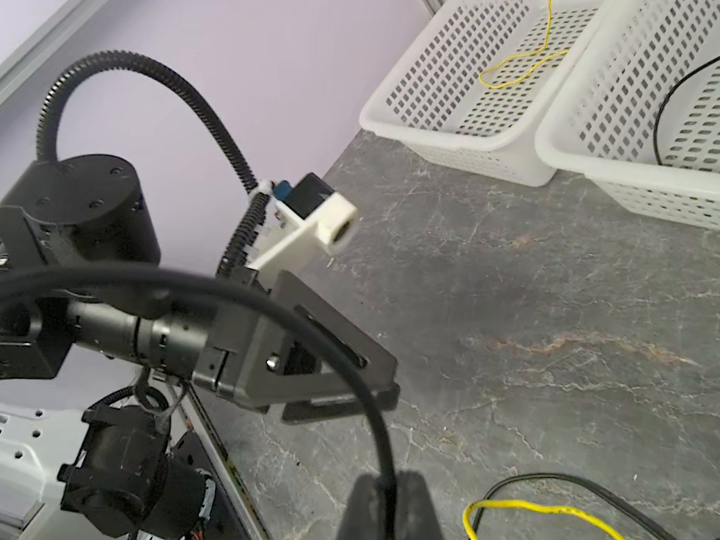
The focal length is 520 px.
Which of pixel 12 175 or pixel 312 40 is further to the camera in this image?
pixel 312 40

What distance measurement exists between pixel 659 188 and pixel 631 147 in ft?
0.477

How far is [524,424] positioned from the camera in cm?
40.7

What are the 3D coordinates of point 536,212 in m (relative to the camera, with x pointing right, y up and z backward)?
(0.177, 0.055, -0.509)

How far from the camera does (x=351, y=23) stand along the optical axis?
2.802 feet

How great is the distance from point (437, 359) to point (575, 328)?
0.424ft

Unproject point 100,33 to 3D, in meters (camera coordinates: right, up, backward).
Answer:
(-0.341, 0.294, -0.677)

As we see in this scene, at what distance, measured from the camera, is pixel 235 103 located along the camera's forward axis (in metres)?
0.792

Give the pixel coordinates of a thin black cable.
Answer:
[375,412]

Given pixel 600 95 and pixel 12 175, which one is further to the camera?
pixel 12 175

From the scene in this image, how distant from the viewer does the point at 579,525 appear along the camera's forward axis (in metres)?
0.350

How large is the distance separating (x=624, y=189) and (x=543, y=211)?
0.116 m

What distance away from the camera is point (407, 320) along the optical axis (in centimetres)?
54.3

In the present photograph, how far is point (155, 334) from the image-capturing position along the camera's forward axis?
322mm

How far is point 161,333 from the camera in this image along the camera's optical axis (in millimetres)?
321

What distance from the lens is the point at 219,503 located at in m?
0.564

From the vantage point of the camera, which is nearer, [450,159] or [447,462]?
[447,462]

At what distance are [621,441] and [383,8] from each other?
762 millimetres
